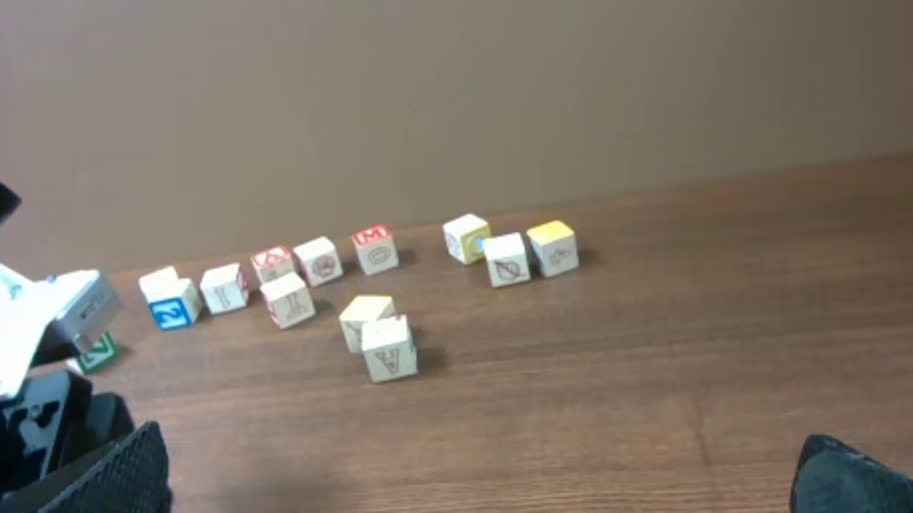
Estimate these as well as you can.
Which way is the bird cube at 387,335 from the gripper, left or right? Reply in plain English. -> Confirmed: left.
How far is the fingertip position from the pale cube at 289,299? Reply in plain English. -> Something like 44 centimeters.
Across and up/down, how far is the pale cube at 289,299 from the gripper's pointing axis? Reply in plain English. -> In the gripper frame, pointing the fingers straight at the pale cube at 289,299 calls for a shift of 15 centimeters to the left and 19 centimeters down.
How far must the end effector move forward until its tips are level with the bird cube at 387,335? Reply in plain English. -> About 29 centimeters, forward only.
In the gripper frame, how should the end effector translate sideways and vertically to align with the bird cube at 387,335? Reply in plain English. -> It's 6 centimeters to the left and 17 centimeters down in the gripper's frame.
